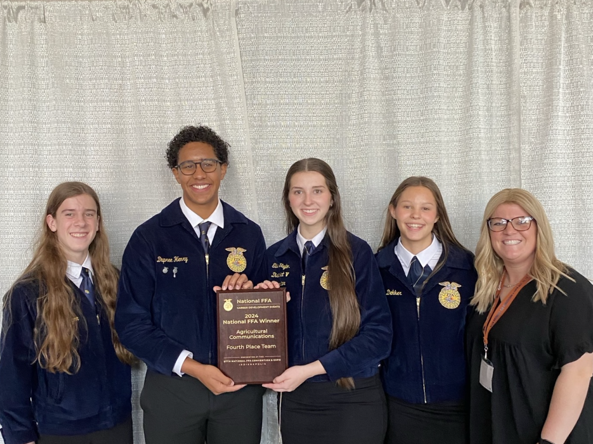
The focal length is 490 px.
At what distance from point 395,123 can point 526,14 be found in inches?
36.3

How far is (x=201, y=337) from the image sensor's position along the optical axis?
2120mm

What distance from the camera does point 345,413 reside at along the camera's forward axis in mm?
2017

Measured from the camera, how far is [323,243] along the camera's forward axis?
7.08ft

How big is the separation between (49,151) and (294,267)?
158 cm

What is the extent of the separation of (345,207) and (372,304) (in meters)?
0.74

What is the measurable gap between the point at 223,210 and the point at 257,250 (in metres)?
0.25

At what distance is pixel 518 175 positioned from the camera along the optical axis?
2.62m

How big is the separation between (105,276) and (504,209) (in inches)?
73.4

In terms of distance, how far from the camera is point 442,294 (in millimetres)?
2121

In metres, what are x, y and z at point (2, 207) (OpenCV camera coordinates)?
(-1.62, -0.08, 2.70)

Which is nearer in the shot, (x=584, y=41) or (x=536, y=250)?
(x=536, y=250)

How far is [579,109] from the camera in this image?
8.63ft

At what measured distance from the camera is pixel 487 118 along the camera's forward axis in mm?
2652

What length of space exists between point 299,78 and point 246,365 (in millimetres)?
1550

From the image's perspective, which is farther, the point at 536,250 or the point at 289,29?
the point at 289,29

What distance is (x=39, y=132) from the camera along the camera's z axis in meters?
2.70

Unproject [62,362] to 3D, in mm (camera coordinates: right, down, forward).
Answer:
(-1025, 614, 2139)

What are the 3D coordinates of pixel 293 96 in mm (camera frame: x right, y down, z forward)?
(-14, -687, 2657)

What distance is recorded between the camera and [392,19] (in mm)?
2633
